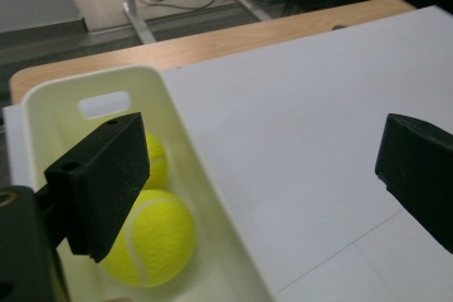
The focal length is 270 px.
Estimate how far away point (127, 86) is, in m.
0.23
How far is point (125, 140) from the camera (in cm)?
8.4
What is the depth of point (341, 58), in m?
0.44
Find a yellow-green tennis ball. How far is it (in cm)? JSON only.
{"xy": [151, 252], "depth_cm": 18.2}
